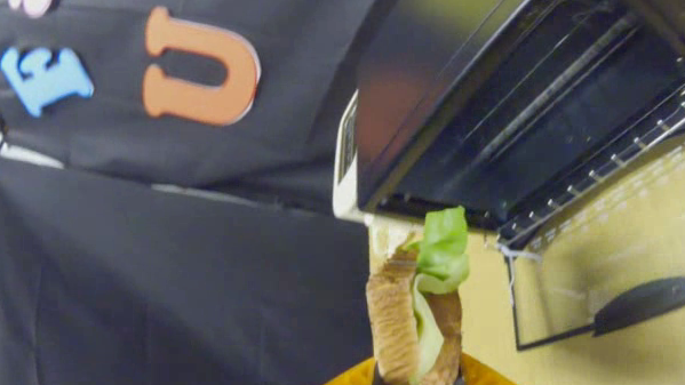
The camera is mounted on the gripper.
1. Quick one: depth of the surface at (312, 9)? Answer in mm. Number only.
584
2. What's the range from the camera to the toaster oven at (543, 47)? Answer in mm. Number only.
168
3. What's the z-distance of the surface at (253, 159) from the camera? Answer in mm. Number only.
909
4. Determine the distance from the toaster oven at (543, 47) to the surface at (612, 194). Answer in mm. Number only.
182
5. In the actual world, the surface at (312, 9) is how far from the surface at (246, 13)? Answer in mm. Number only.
129
